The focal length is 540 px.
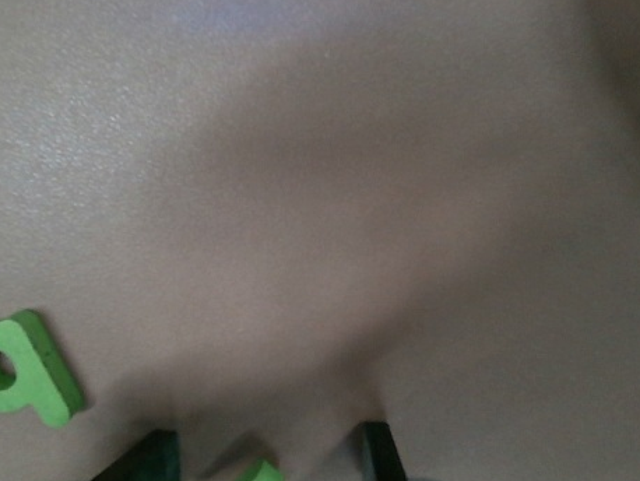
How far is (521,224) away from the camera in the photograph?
0.465 ft

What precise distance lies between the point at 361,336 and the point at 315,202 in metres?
0.04

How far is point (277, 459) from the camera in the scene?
0.15 meters

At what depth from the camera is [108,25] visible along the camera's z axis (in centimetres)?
13.0

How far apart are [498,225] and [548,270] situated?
19 mm

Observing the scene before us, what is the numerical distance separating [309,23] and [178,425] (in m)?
0.11

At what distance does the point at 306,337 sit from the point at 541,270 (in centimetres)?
6.5

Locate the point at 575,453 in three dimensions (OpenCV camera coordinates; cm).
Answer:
(7.3, 6.1, 15.5)

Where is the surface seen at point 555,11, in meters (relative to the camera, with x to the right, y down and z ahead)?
(0.056, -0.055, 0.131)

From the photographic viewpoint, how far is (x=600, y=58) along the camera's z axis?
133 millimetres

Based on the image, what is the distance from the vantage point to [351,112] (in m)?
0.14

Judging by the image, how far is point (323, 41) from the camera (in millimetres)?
132

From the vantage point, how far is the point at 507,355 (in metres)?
0.15

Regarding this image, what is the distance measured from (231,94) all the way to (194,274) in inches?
1.87

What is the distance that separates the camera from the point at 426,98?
0.14 m

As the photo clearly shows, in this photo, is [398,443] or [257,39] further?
[398,443]

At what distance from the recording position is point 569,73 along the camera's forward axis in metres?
0.13

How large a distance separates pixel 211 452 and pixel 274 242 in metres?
0.06

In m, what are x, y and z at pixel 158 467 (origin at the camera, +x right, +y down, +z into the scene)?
(-0.043, 0.061, 0.142)
